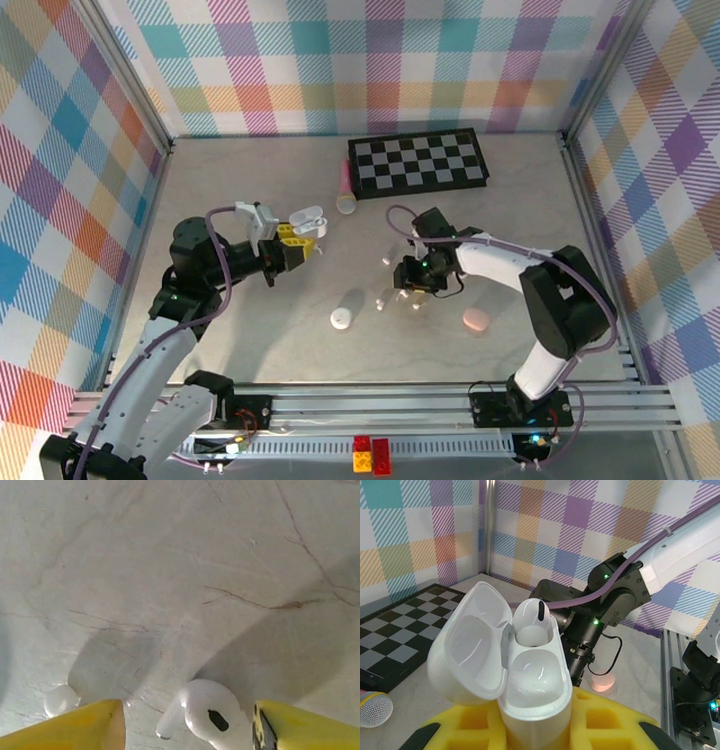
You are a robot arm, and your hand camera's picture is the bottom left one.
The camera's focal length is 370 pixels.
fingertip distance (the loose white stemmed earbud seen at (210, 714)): 1.5 cm
